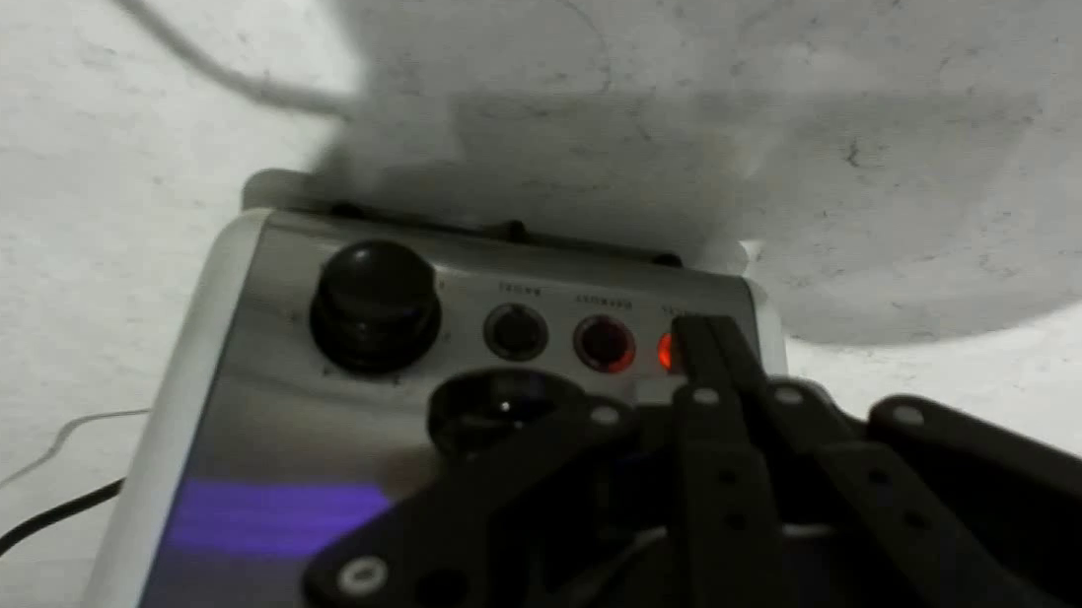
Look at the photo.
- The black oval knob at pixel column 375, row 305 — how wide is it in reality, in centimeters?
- 2.8 cm
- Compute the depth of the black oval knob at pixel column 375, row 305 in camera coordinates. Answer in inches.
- 6.1 in
